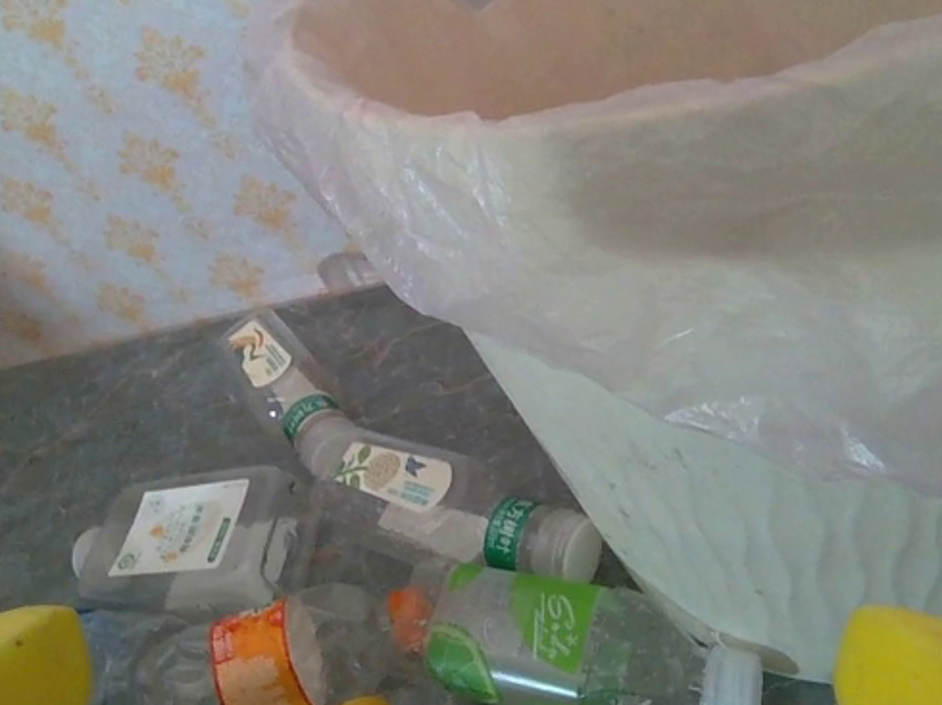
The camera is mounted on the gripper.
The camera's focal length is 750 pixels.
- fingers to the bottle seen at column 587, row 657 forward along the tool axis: 15.4 cm.
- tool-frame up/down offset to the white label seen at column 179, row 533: 22.5 cm down.
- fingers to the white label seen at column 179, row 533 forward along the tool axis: 29.7 cm.
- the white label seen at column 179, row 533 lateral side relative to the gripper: Left.
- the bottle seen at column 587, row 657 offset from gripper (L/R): 5.2 cm to the right.
